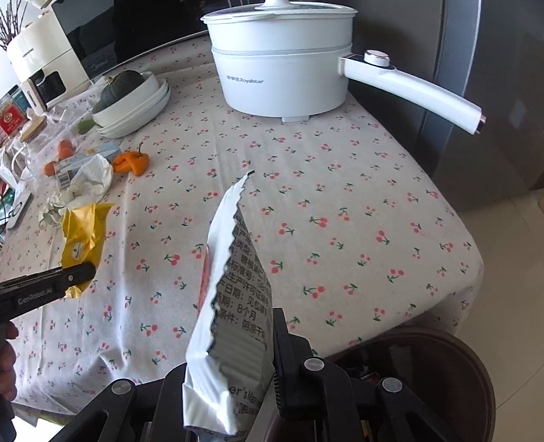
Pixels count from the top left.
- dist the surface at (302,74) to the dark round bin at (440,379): 0.429 m
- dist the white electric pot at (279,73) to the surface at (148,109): 0.249 m
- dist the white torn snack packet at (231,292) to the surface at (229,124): 0.356 m
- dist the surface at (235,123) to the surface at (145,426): 0.393 m
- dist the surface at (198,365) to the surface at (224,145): 0.326 m
